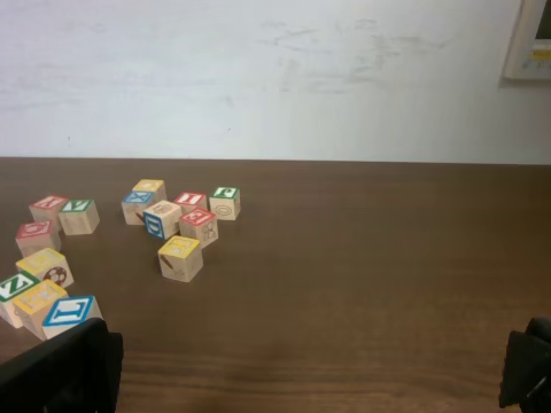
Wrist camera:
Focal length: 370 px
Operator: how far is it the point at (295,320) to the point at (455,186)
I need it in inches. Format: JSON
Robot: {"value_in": 14.0}
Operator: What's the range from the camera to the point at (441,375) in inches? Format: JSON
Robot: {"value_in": 10.7}
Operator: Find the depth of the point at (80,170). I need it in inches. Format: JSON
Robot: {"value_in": 23.4}
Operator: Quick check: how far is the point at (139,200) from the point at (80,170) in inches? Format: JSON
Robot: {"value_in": 8.4}
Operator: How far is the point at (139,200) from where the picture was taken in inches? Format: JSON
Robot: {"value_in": 17.6}
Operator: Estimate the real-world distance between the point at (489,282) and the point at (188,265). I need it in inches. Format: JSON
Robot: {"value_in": 11.6}
